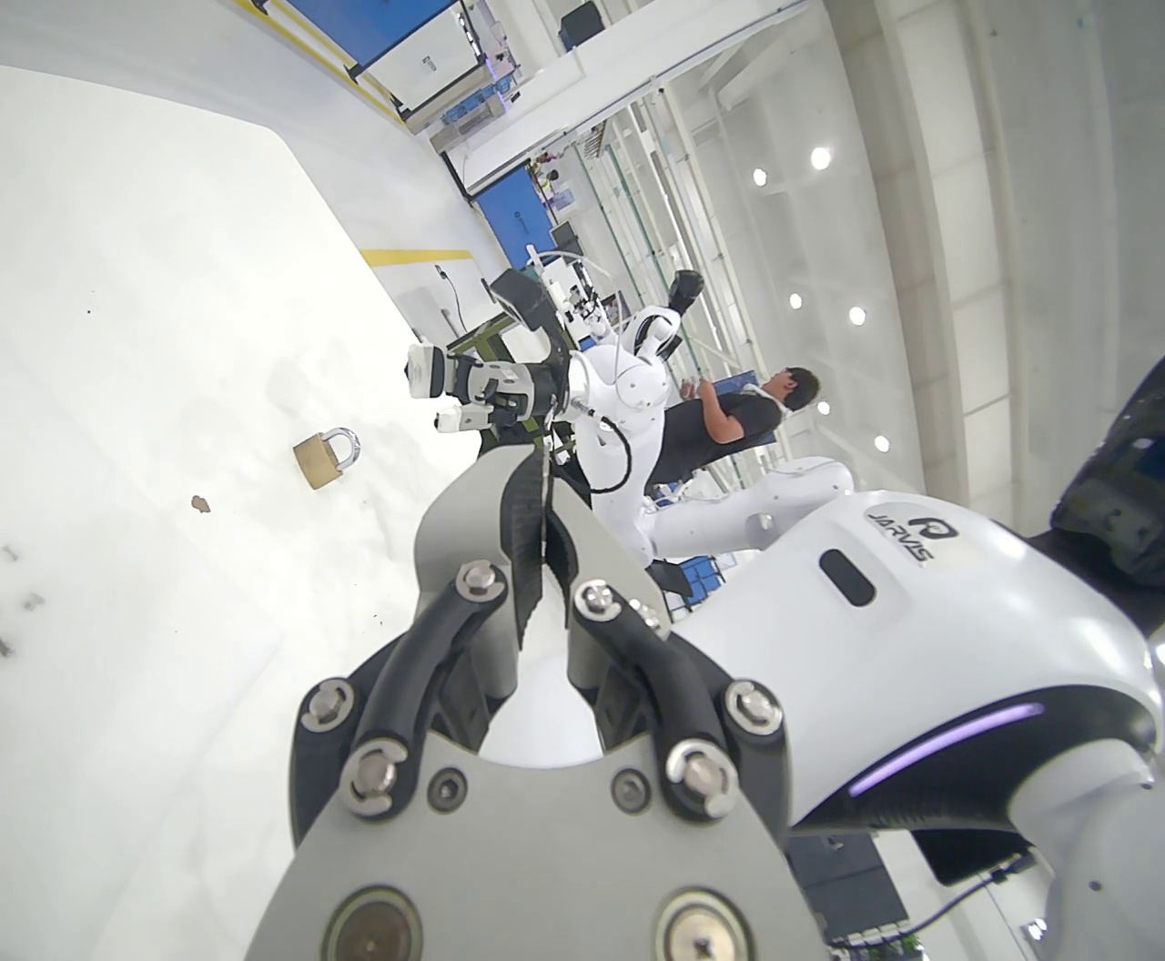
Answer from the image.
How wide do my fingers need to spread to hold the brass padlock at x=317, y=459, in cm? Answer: 4.1cm
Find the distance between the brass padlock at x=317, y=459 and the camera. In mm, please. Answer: 401mm
